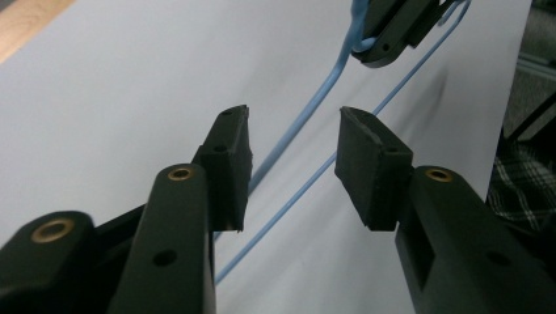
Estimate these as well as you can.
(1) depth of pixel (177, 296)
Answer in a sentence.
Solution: Pixel (177, 296) appears at a camera distance of 4.5 cm.
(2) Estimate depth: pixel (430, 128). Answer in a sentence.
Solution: The range from the camera to pixel (430, 128) is 27.5 cm.
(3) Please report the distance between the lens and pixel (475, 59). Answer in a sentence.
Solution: The distance between the lens and pixel (475, 59) is 31.0 cm.
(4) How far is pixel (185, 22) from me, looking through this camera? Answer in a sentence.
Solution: In camera coordinates, pixel (185, 22) has a depth of 33.3 cm.
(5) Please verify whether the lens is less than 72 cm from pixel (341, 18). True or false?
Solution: true
